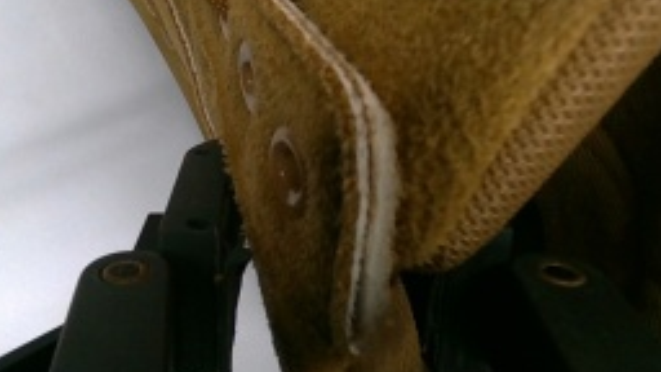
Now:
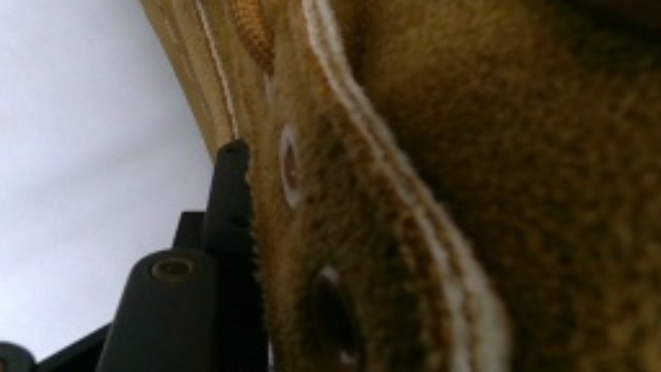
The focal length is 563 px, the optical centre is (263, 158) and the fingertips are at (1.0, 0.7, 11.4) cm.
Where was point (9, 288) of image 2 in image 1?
[30, 250]
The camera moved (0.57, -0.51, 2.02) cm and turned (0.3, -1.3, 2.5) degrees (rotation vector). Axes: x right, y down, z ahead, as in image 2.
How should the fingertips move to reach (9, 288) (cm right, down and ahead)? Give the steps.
In image 1: (30, 250)
Lens distortion: small
With the camera's turn undone = (30, 250) rotated by (-0.3, 1.3, -2.5) degrees = (49, 262)
Shift in x = 49 - 9 = 40 px
Pixels from centre = 49 - 263 = -214 px
Depth = (focal length × move right - pixels from centre × move ahead) / shift = (563 × 0.57 - (-214) × 2.02) / 40 = (320.91 - (-432.28)) / 40 = 753.19 / 40 = 18.8 cm
Right of the camera = (x - centre x) × depth / focal length = (9 - 263) × 18.8 / 563 = -8.5 cm
Down from the camera = (y - centre y) × depth / focal length = (288 - 158) × 18.8 / 563 = 4.3 cm
From the fingertips = (right, down, depth) - fingertips = (-8.5, 4.3, 18.8) - (1.0, 0.7, 11.4) = (-9.5, 3.6, 7.4) cm
Between the fingers? no
